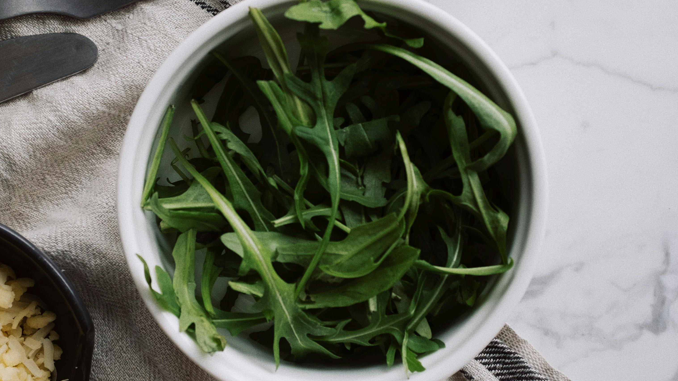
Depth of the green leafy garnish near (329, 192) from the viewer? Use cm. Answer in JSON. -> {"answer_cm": 39.4}
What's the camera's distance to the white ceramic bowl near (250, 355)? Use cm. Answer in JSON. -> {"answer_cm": 40.3}
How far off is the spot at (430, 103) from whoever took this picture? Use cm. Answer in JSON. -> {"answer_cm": 40.1}
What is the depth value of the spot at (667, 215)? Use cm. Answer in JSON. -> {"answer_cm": 46.1}
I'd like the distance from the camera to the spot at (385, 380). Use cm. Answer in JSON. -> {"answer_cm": 39.2}
